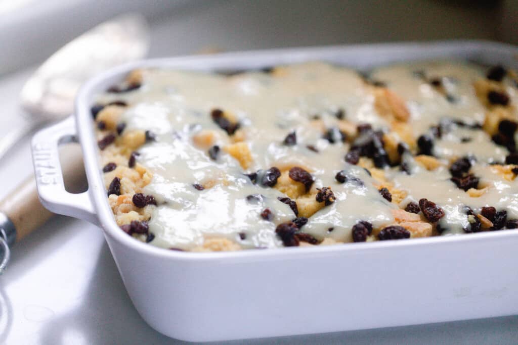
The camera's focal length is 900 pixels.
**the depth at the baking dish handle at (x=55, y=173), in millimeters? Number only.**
592

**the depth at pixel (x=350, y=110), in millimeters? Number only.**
702

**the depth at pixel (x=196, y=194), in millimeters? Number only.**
592

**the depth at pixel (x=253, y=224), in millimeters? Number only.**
573

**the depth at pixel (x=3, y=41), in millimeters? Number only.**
839

